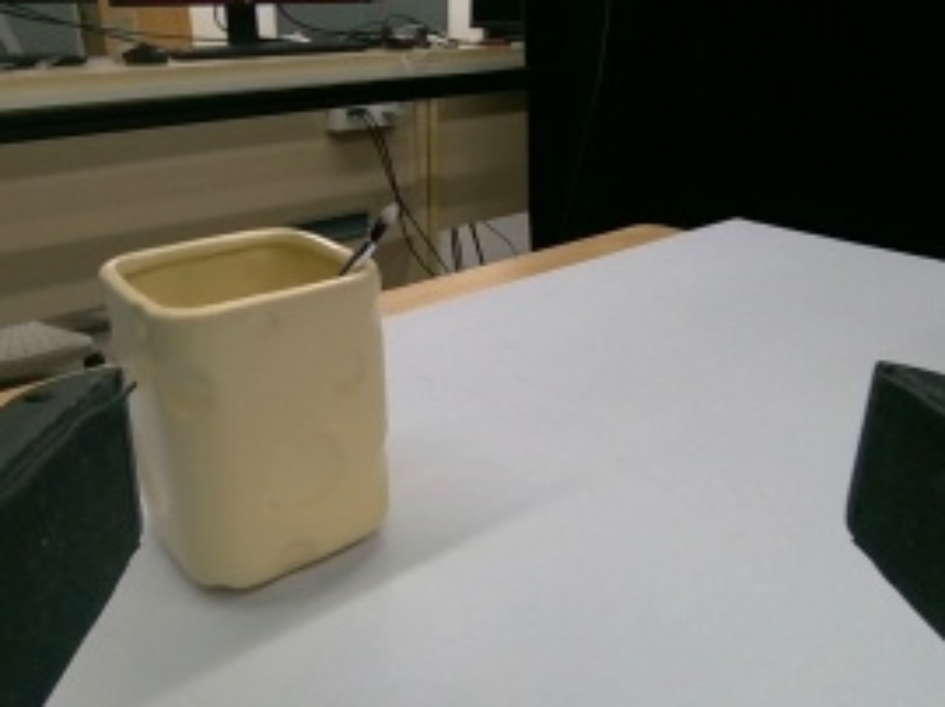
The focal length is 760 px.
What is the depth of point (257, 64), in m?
1.468
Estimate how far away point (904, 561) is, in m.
0.085
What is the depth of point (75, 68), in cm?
140.2
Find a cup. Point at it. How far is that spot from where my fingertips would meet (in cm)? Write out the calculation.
Where the fingertips would meet: pixel (475, 400), depth ≈ 11.4 cm
Cup: pixel (250, 404), depth ≈ 24.3 cm
Forward = object depth − fingertip depth = 24.3 − 11.4 = 12.9 cm
Right of the fingertips ≈ -6.1 cm
Down from the fingertips ≈ 1.0 cm
Straight-line distance = √(forward² + right² + down²) = √(12.9² + (-6.1)² + 1.0²) = 14.3 cm
